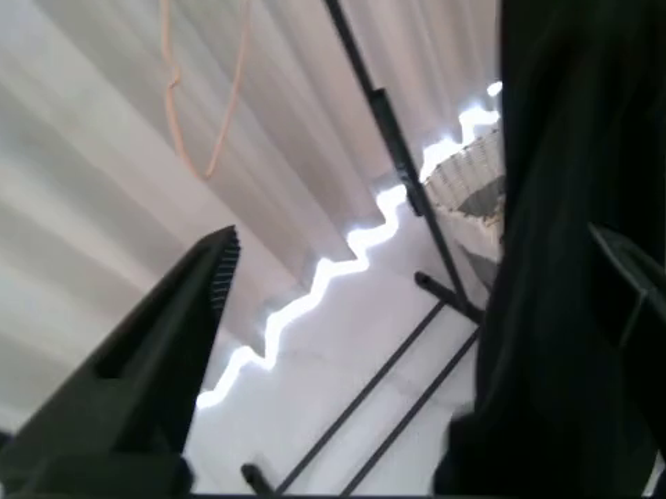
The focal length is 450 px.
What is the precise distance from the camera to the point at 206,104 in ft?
3.462

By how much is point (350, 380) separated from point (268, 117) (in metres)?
0.739

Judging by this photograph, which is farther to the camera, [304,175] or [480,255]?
[304,175]

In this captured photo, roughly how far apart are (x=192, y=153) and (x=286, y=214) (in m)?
0.343

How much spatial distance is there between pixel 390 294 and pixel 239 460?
626mm

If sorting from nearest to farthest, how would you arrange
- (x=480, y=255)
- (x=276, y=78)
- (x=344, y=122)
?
1. (x=480, y=255)
2. (x=276, y=78)
3. (x=344, y=122)

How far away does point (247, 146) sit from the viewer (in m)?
1.161

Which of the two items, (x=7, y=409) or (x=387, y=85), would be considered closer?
(x=7, y=409)

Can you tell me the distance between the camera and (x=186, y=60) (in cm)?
98.6

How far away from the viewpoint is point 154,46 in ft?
3.073

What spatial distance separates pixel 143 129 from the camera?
1.009 m

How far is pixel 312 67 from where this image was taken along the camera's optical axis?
116.0cm

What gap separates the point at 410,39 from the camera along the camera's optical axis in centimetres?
129.3

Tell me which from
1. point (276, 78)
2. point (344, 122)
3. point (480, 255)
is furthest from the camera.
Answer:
point (344, 122)

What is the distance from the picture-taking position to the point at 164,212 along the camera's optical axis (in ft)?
3.711

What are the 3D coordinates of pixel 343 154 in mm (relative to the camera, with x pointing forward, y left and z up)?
(1346, -32, 283)

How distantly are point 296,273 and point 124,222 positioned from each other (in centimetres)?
52.8

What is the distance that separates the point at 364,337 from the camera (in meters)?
1.317

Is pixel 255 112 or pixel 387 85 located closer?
pixel 255 112

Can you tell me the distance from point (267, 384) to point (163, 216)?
22.22 inches

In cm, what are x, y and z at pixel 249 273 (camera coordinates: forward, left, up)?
(135.7, 24.6, -7.3)

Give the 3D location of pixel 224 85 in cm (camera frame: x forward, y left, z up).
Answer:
(105.4, 24.8, 37.8)

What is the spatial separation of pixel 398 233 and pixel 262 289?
0.477 metres
